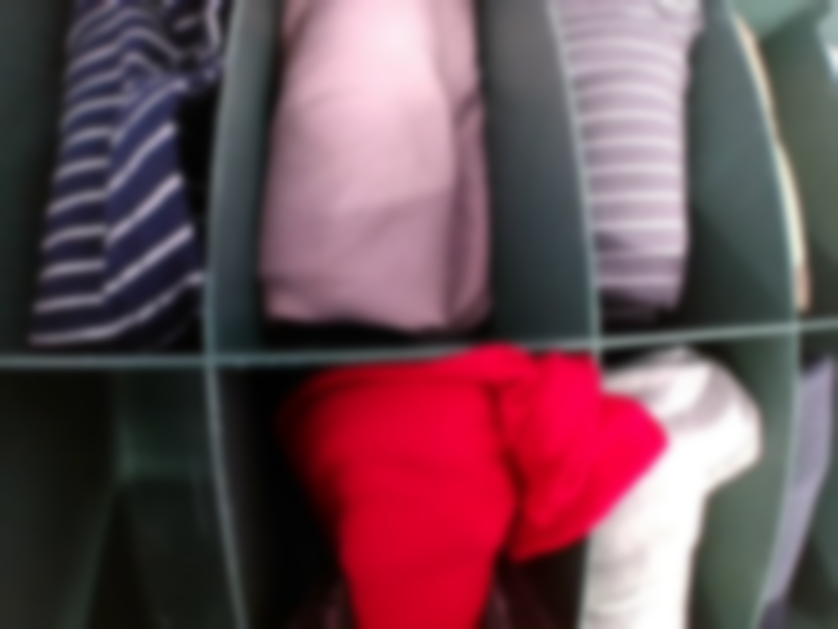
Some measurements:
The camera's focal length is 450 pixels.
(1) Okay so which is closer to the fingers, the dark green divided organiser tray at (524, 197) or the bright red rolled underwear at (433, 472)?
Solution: The bright red rolled underwear
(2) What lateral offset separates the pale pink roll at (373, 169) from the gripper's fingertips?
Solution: 0.4 in left
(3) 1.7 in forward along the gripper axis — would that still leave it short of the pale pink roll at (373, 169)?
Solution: No
